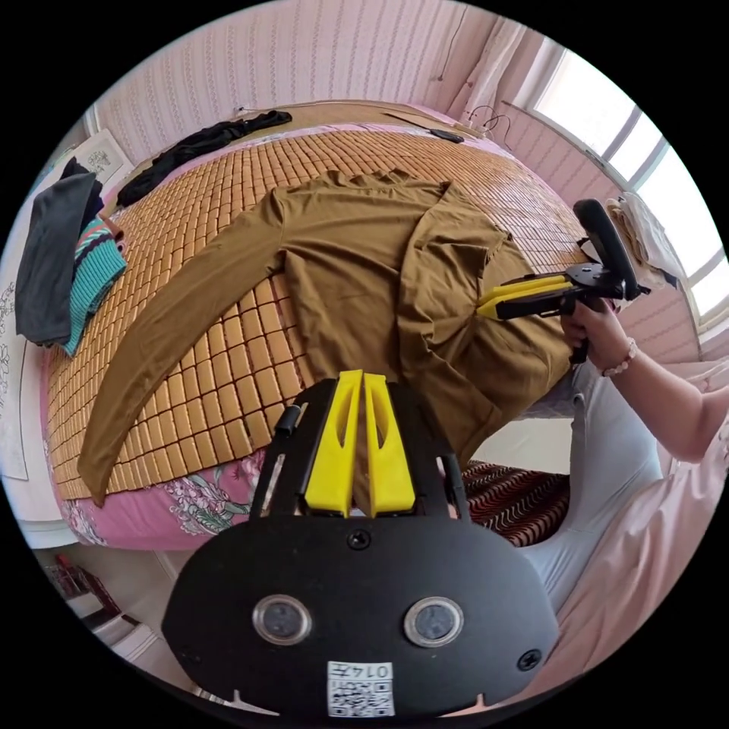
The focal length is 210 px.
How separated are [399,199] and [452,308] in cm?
28.4

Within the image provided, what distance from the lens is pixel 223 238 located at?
27.1 centimetres

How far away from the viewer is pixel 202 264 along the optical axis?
255mm

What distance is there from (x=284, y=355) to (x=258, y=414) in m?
0.075

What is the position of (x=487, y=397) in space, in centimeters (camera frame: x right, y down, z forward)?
(16.4, 3.4, 26.6)

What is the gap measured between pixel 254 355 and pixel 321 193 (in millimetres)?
340

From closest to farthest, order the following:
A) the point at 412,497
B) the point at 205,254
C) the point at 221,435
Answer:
the point at 412,497 < the point at 221,435 < the point at 205,254

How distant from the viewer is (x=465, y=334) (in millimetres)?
276

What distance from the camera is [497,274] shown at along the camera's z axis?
0.318 meters

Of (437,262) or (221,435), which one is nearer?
(221,435)

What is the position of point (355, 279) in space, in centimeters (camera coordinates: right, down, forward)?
(-1.6, -12.6, 27.3)

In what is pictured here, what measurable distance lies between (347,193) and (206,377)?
406 millimetres

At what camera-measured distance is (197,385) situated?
21.6 cm

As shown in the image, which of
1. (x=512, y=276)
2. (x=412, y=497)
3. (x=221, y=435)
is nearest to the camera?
(x=412, y=497)

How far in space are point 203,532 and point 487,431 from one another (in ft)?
1.375

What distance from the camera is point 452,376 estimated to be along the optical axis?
0.256 metres

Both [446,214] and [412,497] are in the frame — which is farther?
[446,214]

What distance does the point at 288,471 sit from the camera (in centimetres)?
6.7

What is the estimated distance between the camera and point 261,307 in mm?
248

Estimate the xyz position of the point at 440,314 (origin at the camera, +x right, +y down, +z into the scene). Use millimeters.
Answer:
(100, -79, 276)

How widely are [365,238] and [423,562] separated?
367 mm

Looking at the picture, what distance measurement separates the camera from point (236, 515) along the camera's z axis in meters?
0.195
